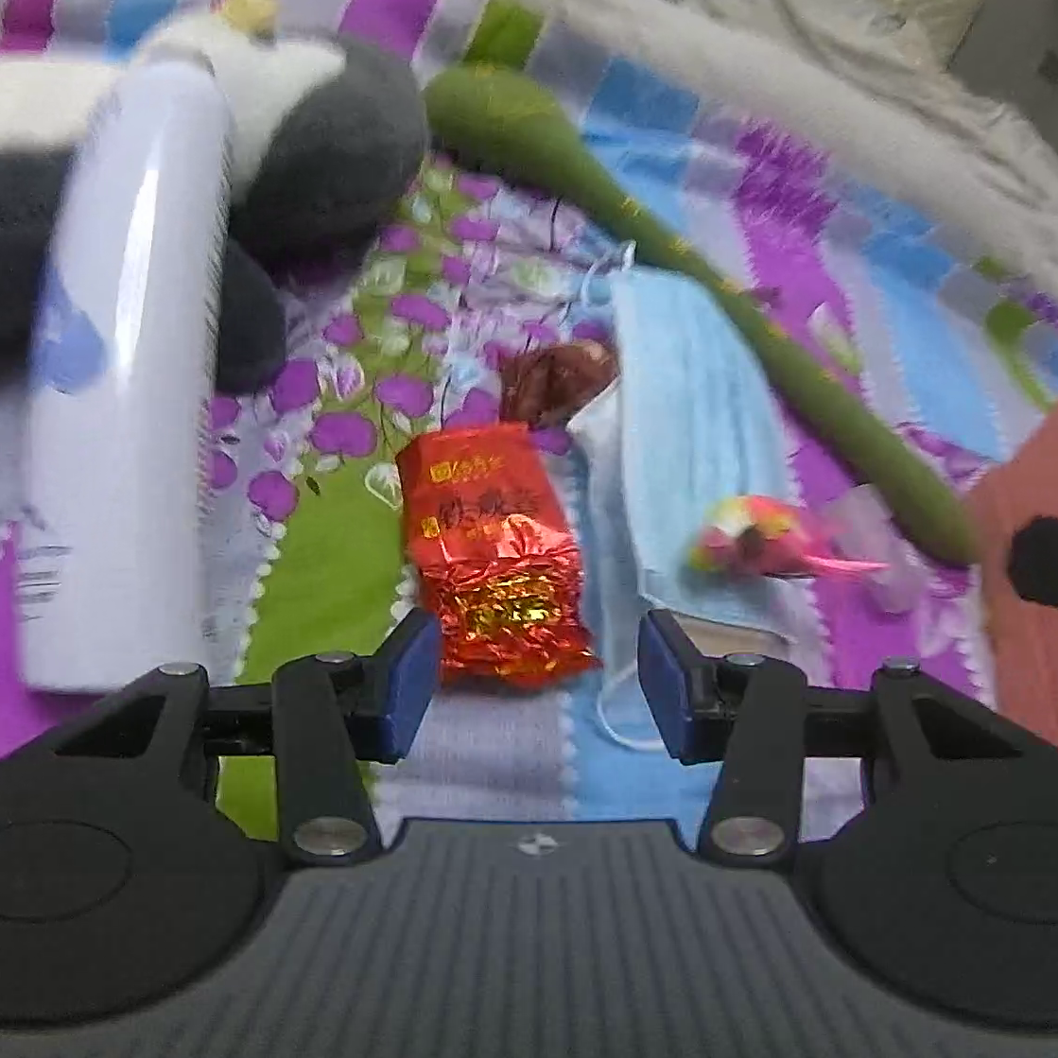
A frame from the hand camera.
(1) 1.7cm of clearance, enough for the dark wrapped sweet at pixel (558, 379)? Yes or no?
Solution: No.
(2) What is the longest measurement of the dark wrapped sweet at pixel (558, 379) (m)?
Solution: 0.049
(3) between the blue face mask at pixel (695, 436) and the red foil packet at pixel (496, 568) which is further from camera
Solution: blue face mask
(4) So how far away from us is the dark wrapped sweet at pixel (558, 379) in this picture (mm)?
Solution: 286
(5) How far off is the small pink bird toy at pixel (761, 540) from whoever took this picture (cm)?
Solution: 23.0
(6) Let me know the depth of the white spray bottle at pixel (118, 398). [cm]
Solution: 16.4
